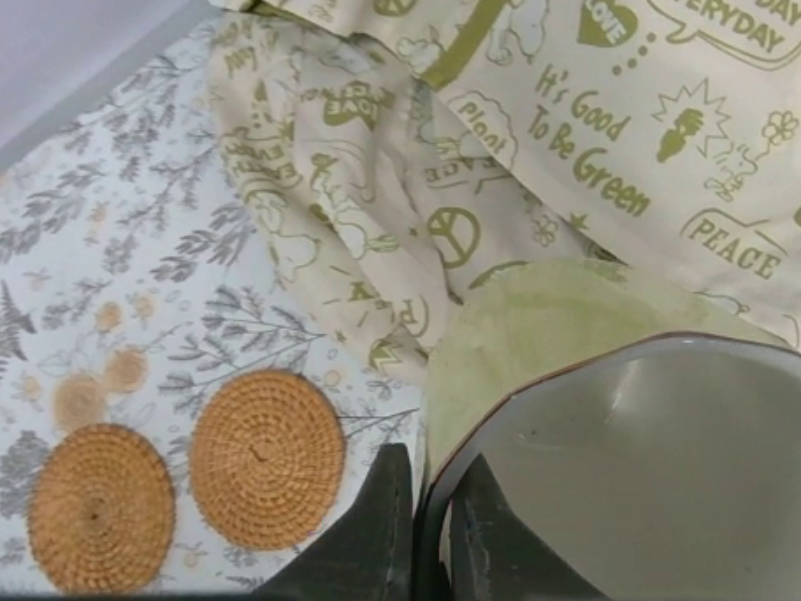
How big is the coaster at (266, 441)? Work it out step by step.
Actual size ≈ 9.9 cm
Edge pixels: (267, 371), (267, 549)
Size in the image = 549 - 371 = 178 px
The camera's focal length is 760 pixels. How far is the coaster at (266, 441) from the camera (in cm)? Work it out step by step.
Depth = focal length × actual size / size in the image = 760 × 9.9 / 178 = 42.3 cm
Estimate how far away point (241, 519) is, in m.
0.43
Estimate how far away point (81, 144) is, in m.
0.50
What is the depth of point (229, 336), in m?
0.45
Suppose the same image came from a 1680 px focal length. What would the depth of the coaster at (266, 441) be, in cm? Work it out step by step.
Depth = focal length × actual size / size in the image = 1680 × 9.9 / 178 = 93.4 cm
